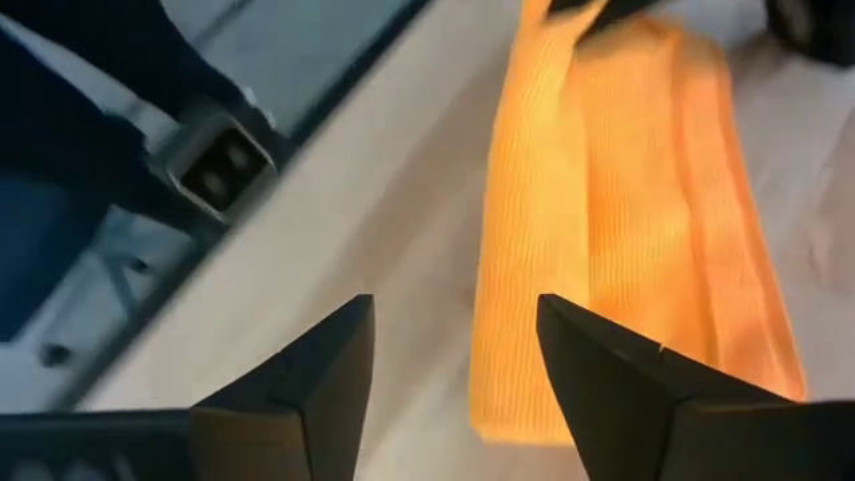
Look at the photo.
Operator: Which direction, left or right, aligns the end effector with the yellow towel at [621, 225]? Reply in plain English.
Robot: To line up with the yellow towel at [621, 225], the gripper must shift right.
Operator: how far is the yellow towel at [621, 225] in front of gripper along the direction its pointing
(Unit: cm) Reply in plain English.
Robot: To be level with the yellow towel at [621, 225], the gripper must still advance 7.8 cm.
